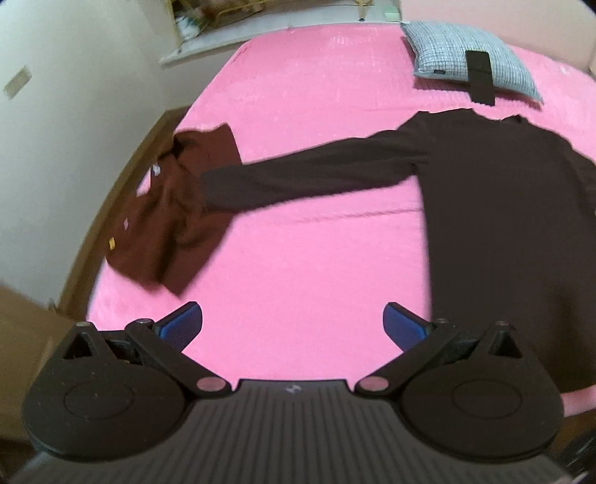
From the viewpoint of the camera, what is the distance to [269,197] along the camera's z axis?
1.706ft

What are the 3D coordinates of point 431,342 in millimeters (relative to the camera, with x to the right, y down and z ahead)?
(45, 31, 82)

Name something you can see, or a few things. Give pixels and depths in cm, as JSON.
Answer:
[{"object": "grey checked pillow", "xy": [442, 51], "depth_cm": 52.5}, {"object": "crumpled rust-brown garment", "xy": [168, 220], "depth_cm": 49.5}, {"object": "black phone-like slab", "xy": [481, 78], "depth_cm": 50.5}]

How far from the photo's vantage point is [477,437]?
0.038 metres

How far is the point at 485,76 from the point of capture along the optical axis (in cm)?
49.7

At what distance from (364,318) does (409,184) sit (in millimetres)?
263

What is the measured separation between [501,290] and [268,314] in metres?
0.375

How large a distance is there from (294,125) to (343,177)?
0.707 feet

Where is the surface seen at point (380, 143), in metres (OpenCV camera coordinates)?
(0.165, -0.213, 0.515)

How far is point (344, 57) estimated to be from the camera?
0.760 meters

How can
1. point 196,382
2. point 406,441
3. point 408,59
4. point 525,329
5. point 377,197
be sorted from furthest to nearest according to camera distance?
point 408,59 > point 377,197 > point 525,329 > point 196,382 > point 406,441

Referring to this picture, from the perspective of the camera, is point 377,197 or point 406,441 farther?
point 377,197

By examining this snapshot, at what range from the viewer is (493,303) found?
341 mm

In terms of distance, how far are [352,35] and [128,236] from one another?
3.502 ft

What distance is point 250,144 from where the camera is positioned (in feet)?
2.035

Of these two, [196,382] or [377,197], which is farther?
[377,197]

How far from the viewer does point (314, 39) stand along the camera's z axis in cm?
88.9

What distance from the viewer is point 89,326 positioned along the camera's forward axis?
0.262 feet
